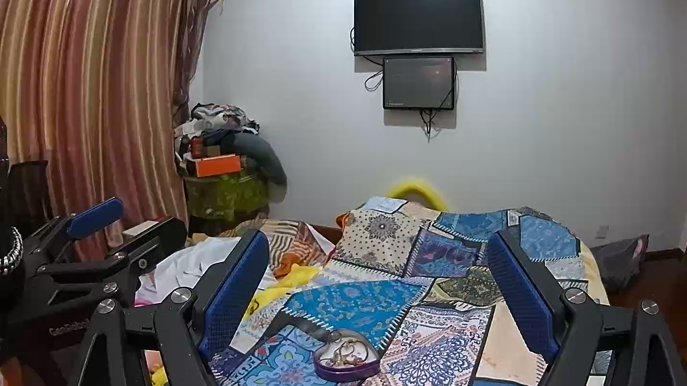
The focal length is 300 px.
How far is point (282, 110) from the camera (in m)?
1.904
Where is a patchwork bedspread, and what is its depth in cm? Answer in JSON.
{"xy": [407, 278], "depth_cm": 69.1}
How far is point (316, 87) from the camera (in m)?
1.812
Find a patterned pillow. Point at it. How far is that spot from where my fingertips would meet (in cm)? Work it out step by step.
Where the fingertips would meet: at (376, 237), depth: about 12.9 cm
Patterned pillow: at (377, 239), depth: about 84.9 cm
Forward = object depth - fingertip depth = 84.9 - 12.9 = 72.0 cm
Right of the fingertips: about 0.9 cm
Down from the fingertips: about 21.1 cm
Total distance = sqrt(forward^2 + right^2 + down^2) = sqrt(72.0^2 + 0.9^2 + 21.1^2) = 75.0 cm
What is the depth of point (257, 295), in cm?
62.9
